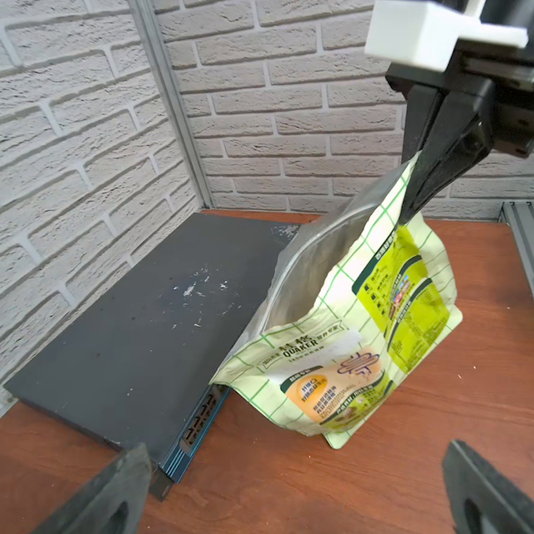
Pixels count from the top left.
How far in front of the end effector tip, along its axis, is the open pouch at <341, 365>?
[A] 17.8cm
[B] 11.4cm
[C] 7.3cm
[B] 11.4cm
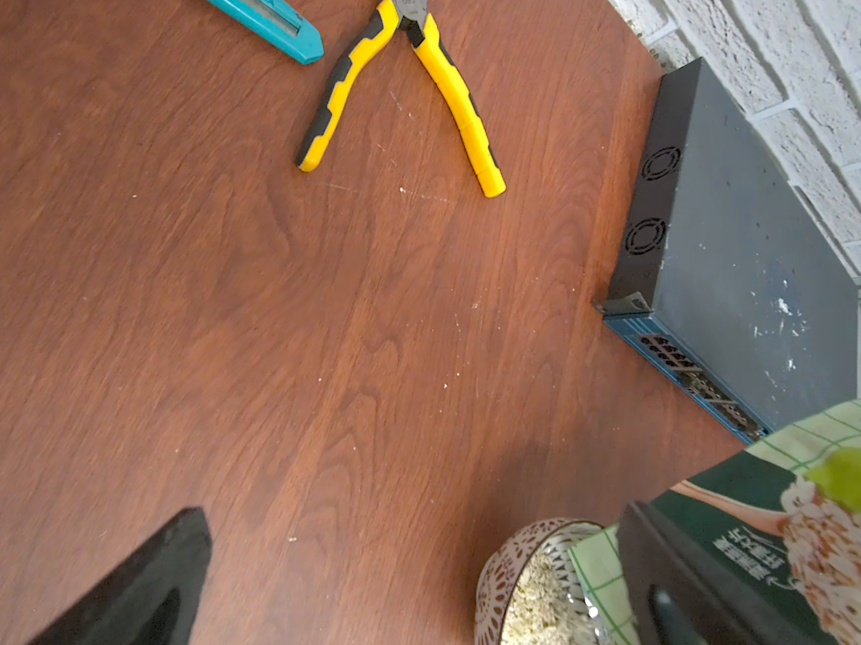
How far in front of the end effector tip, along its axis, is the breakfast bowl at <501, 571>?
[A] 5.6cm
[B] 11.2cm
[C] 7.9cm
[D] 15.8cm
[C] 7.9cm
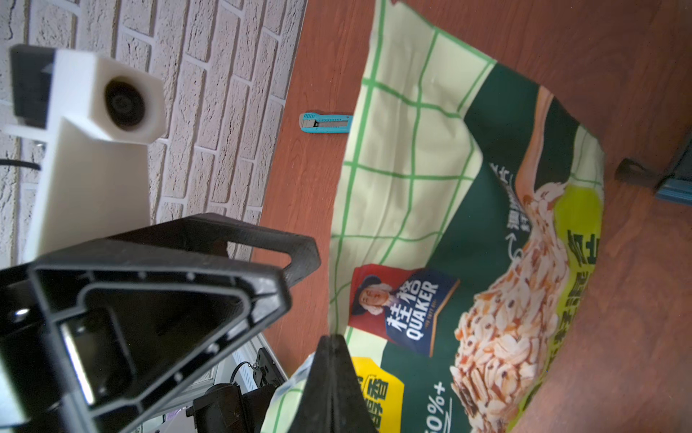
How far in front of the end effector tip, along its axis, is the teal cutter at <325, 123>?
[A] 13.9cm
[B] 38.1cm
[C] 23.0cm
[B] 38.1cm
